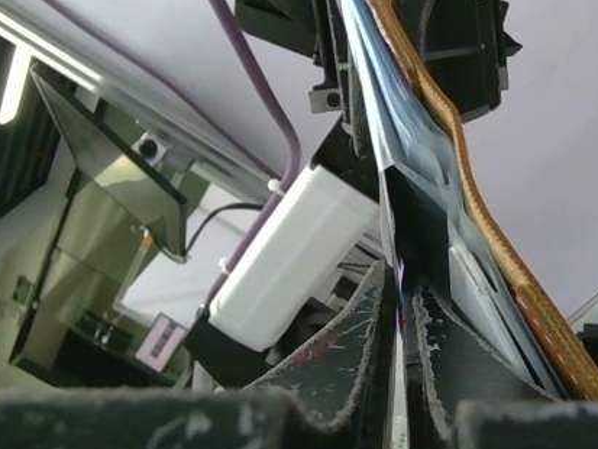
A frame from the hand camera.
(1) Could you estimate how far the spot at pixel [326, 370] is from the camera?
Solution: Roughly 0.084 m.
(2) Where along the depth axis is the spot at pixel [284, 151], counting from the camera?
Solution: It's about 0.799 m away.
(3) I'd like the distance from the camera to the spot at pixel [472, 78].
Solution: Roughly 0.219 m from the viewpoint.
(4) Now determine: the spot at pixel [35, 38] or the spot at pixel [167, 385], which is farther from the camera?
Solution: The spot at pixel [167, 385] is farther.
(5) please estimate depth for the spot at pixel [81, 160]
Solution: Maybe 0.883 m.
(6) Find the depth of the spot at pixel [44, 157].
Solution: I'd estimate 4.739 m.
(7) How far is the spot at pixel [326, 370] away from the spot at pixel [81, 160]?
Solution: Looks like 0.853 m.
